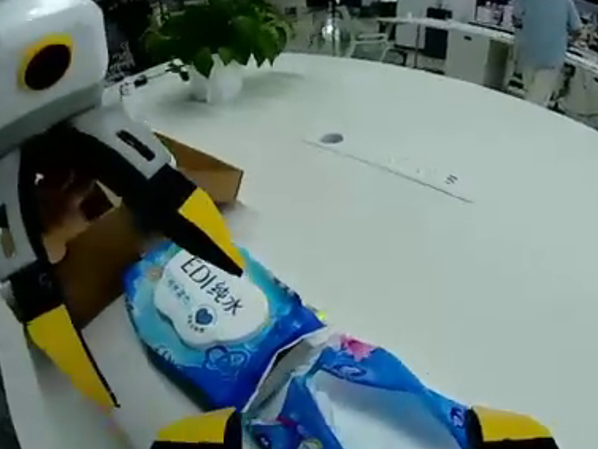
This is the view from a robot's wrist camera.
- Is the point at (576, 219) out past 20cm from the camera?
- yes
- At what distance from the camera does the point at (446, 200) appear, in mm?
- 388mm
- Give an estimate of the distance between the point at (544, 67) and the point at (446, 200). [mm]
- 2428mm
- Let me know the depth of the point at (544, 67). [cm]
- 179.3cm
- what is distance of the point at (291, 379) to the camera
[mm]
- 192mm
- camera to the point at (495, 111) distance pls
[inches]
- 24.9in
